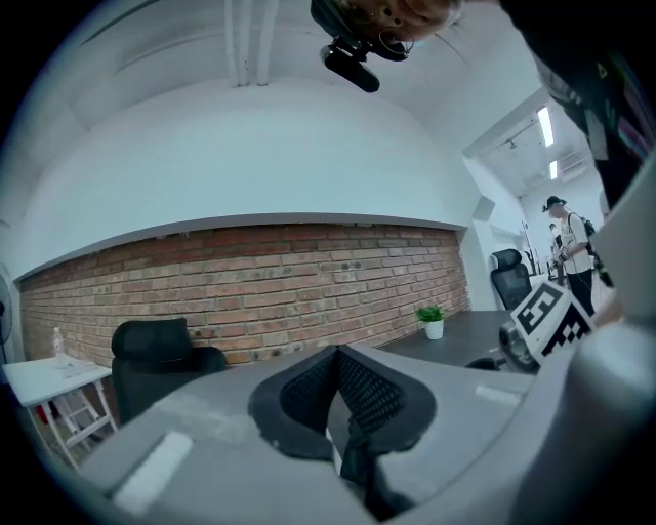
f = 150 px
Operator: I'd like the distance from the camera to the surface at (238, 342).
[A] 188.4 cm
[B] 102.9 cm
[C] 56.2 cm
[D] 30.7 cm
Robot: C
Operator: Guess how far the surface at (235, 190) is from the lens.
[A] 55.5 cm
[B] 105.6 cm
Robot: A
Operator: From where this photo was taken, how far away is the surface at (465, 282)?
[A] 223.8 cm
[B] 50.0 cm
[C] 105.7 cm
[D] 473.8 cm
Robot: C
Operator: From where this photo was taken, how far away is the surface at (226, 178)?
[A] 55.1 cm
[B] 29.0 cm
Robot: A
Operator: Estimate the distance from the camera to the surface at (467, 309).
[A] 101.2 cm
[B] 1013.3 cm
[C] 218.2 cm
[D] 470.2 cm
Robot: A
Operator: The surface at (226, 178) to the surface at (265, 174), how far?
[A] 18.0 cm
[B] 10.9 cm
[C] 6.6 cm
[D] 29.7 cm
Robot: A
